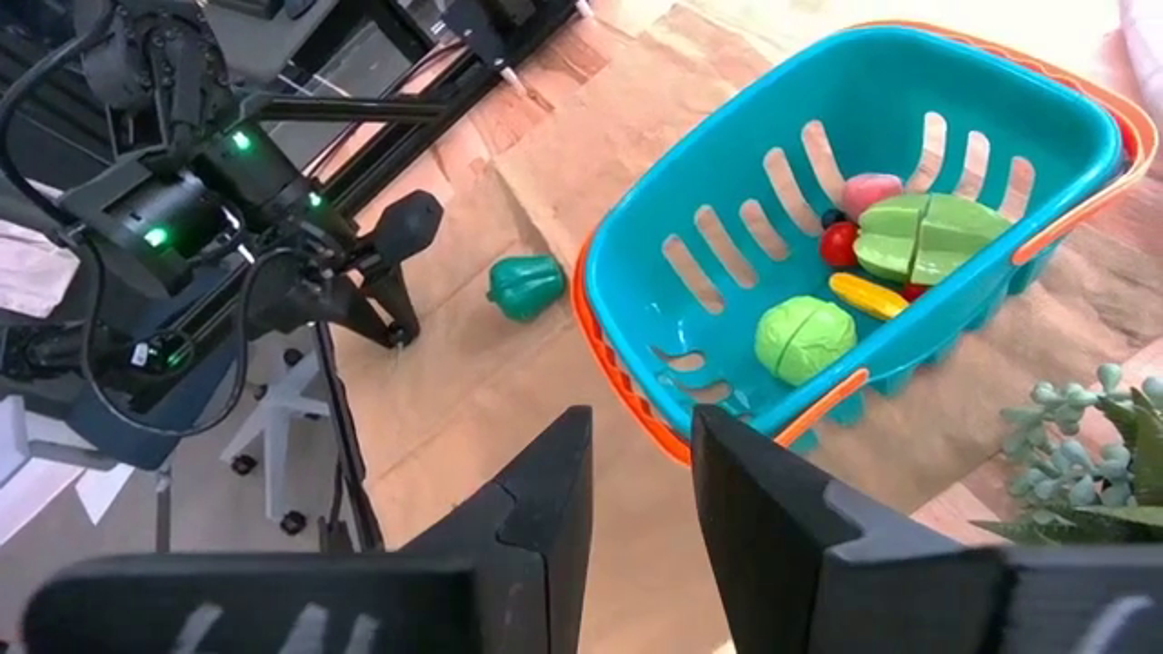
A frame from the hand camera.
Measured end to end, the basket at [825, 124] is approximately 24.4cm.
